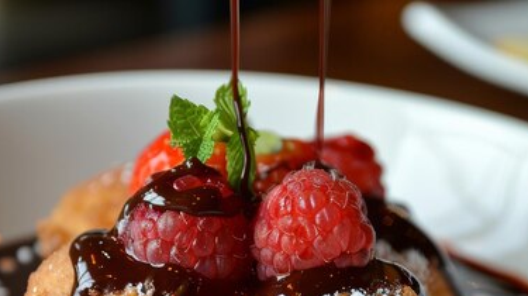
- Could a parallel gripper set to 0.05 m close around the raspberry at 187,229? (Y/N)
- Y.
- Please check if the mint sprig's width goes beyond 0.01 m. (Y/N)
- Y.
